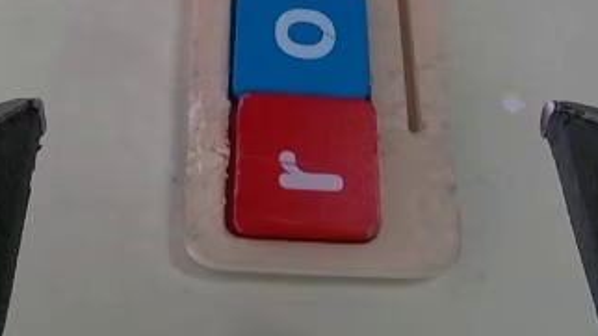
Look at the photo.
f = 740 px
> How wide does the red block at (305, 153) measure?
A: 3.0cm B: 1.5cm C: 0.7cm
A
